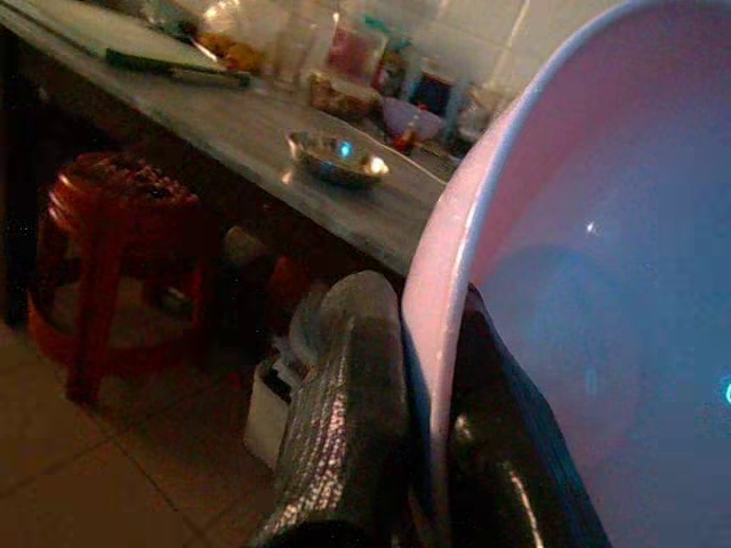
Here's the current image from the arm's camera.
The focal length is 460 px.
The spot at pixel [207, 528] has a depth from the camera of 83.8 cm.
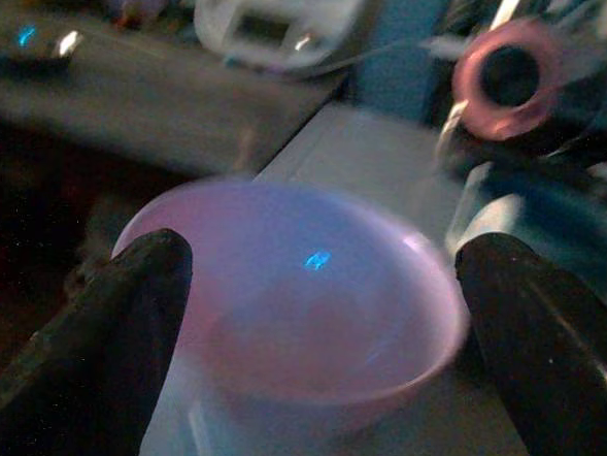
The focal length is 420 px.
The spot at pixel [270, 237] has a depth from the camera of 21.4 cm.
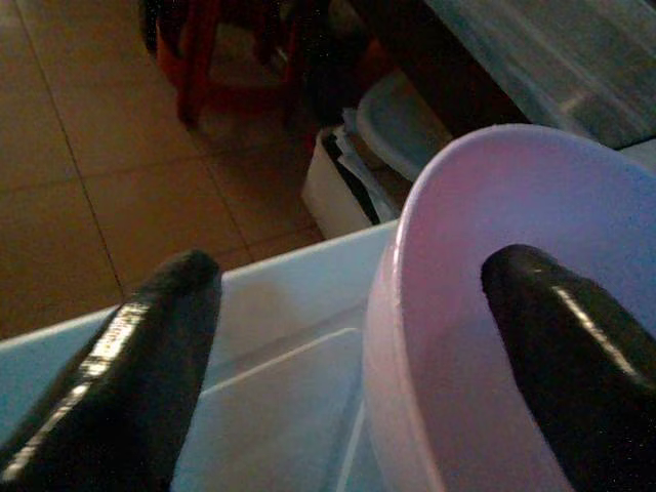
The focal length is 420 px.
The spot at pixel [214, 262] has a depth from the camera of 9.5 cm.
